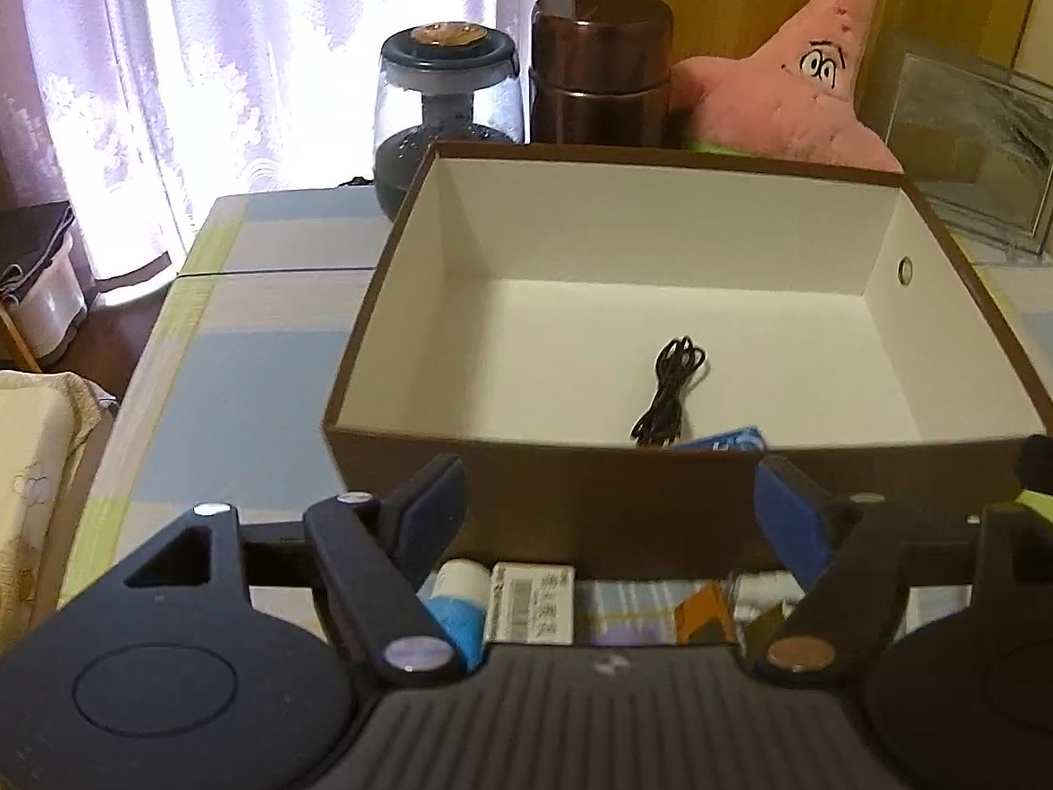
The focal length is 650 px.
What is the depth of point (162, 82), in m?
1.16
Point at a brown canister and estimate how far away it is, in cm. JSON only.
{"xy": [602, 46], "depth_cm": 44.0}
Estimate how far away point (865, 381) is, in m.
0.44
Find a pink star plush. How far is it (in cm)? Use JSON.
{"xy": [782, 101], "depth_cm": 49.2}
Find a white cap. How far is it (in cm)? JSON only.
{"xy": [461, 579], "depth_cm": 28.7}
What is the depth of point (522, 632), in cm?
26.2
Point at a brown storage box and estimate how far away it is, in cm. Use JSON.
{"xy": [533, 279], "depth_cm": 49.6}
